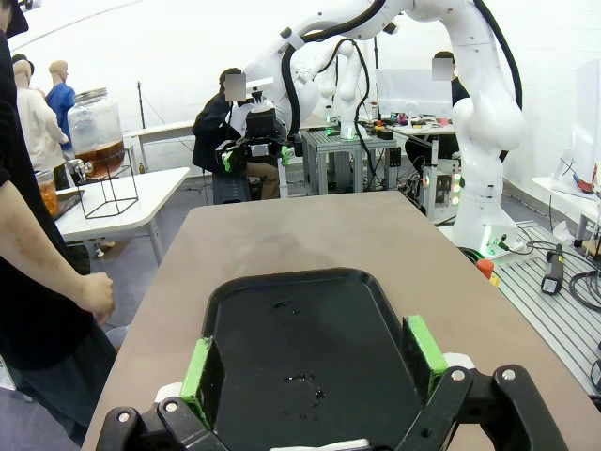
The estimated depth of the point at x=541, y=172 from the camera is 113.0 inches.
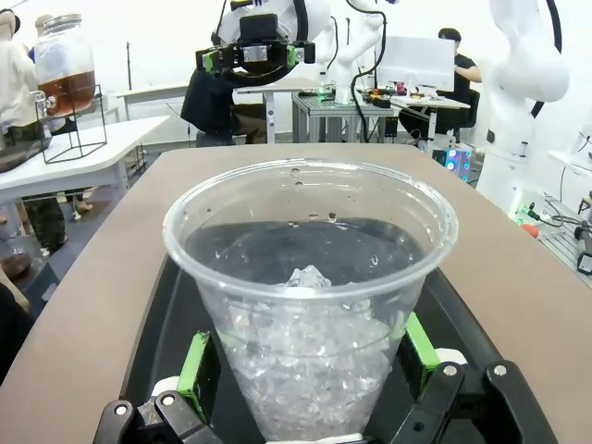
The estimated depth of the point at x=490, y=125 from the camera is 24.3 inches.
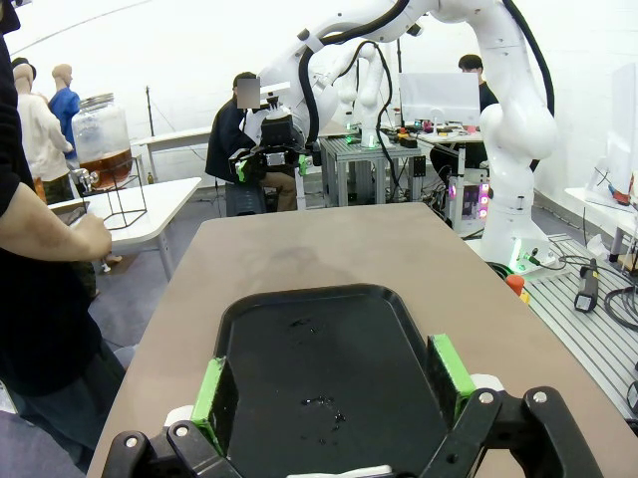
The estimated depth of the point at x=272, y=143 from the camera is 22.9 inches.
